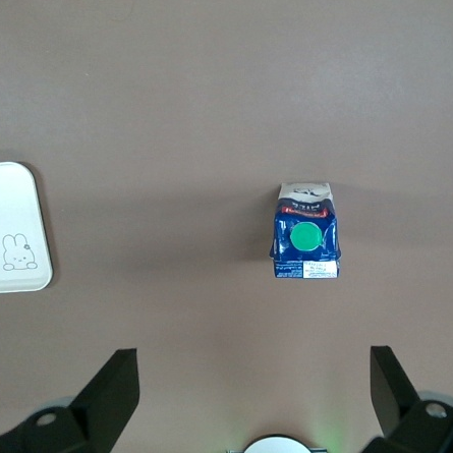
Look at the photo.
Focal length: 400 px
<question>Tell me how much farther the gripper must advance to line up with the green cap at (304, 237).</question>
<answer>27.2 centimetres ahead.</answer>
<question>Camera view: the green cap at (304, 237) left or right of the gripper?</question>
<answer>I'm going with right.</answer>
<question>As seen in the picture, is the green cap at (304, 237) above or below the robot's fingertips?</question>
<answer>The green cap at (304, 237) appears above the robot's fingertips in the picture.</answer>
